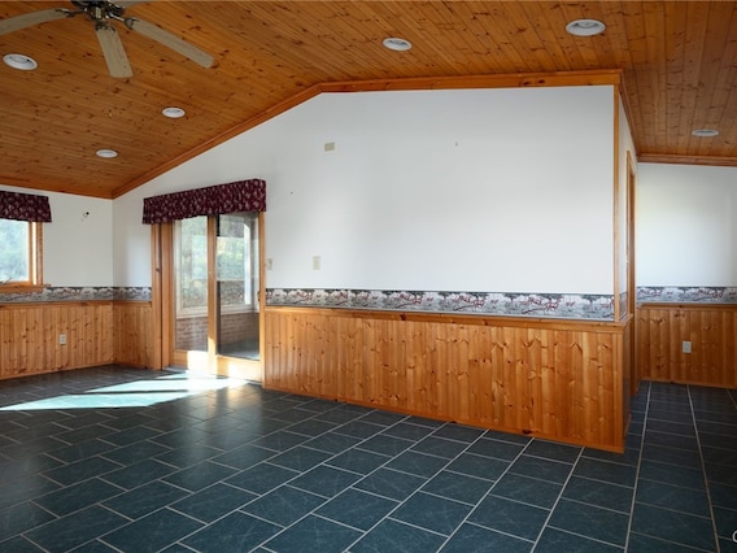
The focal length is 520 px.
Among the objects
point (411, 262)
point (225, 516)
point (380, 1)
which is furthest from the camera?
point (411, 262)

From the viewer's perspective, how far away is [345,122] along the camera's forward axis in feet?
16.1

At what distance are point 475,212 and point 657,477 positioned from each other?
7.15 feet

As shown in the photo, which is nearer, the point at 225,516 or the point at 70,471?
the point at 225,516

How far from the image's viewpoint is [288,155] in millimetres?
5318

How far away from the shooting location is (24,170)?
5.94 meters

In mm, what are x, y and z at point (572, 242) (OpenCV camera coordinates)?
(1473, -248, 3760)

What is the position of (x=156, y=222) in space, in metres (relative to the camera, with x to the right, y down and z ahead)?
(-2.62, -0.67, 6.46)

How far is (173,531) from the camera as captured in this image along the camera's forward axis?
2457mm

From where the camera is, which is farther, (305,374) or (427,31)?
(305,374)

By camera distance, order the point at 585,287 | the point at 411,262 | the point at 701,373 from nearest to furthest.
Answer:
the point at 585,287
the point at 411,262
the point at 701,373

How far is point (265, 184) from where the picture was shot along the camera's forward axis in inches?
215

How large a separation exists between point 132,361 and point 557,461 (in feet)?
18.2

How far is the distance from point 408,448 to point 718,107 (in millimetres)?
3520

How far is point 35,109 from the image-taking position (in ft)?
15.4

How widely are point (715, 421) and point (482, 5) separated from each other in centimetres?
368

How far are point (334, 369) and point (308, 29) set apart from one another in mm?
2913

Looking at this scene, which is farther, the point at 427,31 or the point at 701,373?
the point at 701,373

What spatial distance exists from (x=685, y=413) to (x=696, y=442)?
820 mm

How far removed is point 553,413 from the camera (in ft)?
12.4

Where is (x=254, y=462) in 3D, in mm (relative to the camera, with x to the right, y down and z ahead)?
(-724, 1188, 3336)

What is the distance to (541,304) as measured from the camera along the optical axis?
152 inches

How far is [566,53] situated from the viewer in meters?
3.50
